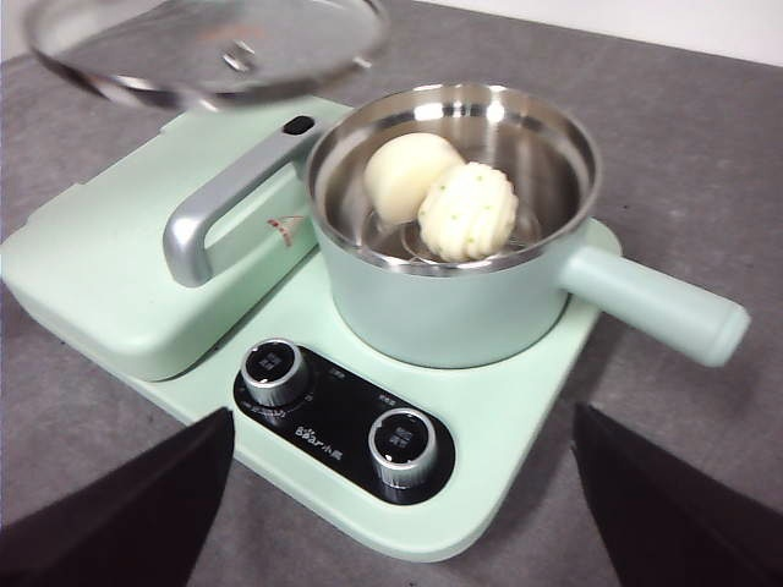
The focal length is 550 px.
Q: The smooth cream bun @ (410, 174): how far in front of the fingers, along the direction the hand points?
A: roughly 223 millimetres
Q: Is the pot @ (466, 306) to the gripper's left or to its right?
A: right
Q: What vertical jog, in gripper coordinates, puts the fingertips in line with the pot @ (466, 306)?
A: down by 33 millimetres
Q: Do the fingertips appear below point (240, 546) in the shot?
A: no
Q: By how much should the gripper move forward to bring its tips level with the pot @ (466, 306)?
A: roughly 148 millimetres
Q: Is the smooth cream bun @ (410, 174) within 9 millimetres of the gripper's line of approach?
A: no
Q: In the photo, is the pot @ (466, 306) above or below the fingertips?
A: above
